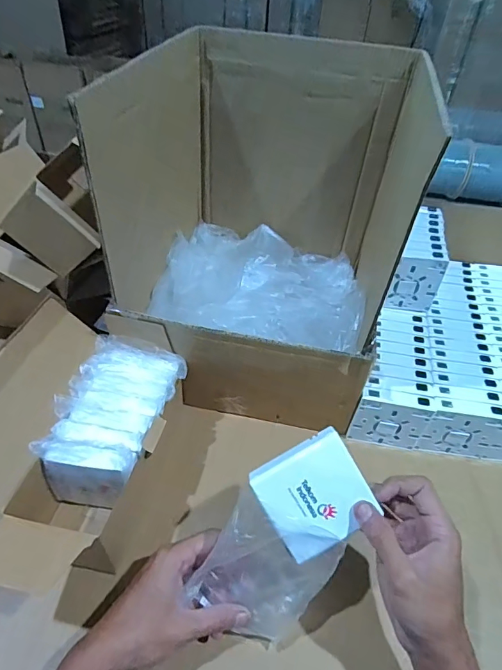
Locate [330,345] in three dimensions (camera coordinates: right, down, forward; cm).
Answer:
(9.3, 1.2, 49.3)

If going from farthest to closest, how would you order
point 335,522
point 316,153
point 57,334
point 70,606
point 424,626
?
point 316,153
point 57,334
point 70,606
point 335,522
point 424,626

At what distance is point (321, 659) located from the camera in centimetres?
38.4

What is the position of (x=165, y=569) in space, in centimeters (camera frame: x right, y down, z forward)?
(-7.4, 20.2, 36.6)

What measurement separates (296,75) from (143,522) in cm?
57.2

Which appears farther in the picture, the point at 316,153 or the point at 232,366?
the point at 316,153

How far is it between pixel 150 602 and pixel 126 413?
0.173 m

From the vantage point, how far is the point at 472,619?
418 mm

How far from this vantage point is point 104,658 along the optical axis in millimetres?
321

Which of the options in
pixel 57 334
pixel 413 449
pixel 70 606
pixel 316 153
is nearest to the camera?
pixel 70 606

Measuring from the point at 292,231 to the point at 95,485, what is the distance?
0.473 metres

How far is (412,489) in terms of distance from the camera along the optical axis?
1.189ft

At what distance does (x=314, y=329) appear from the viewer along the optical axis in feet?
1.684

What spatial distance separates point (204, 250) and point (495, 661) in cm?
56.9

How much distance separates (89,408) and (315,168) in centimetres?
45.2

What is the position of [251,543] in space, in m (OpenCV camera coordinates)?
(0.000, 0.174, 0.355)

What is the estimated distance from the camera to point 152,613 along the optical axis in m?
0.345

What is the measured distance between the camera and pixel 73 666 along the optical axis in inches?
12.49

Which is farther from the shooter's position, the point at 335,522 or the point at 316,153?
the point at 316,153

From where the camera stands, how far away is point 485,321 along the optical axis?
2.010 ft

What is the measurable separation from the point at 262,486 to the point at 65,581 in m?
0.225

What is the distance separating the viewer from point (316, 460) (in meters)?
0.359

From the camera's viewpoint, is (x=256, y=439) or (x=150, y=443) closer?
(x=150, y=443)
